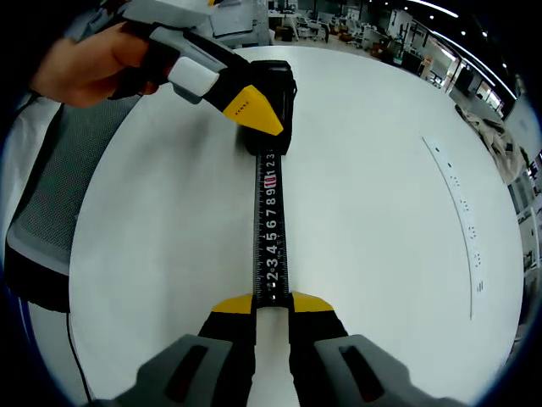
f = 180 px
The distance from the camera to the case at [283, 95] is 12.8 cm.
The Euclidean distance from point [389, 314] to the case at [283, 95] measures 21.0 cm.
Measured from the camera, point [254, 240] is 13.0 cm away.
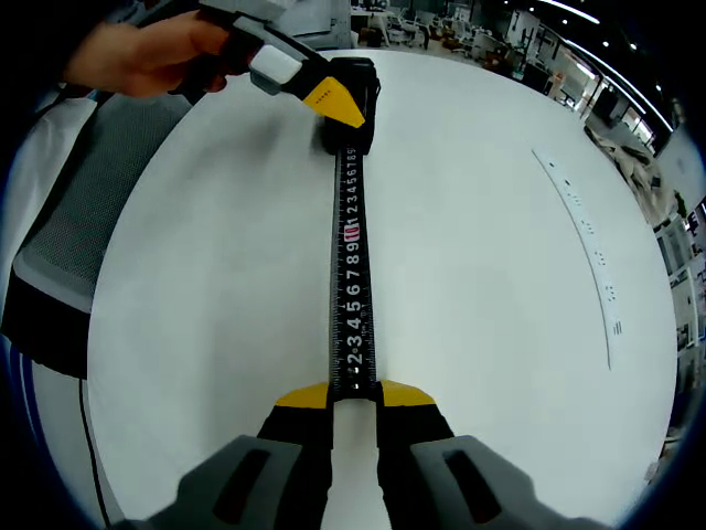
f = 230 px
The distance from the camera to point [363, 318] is 12.4 cm.
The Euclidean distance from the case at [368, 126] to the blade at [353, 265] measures 12.6 cm.
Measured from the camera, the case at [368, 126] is 17.1 cm away.
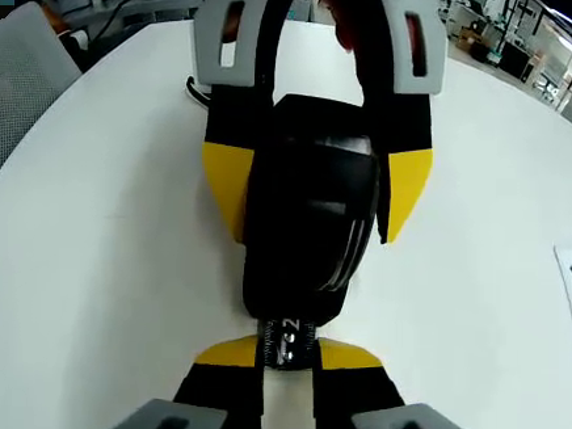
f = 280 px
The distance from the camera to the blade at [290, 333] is 11.5 cm.
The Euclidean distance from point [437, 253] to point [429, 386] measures 8.7 cm.
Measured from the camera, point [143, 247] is 14.9 cm away.
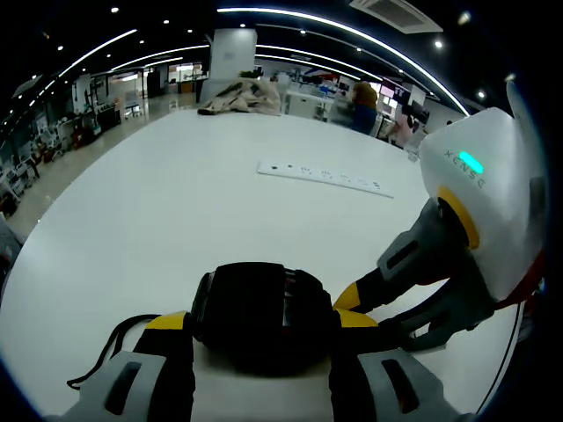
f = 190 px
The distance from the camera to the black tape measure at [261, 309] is 7.0 cm.
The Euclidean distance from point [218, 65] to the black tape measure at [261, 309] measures 562.7 cm.
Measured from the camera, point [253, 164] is 34.0 cm away.
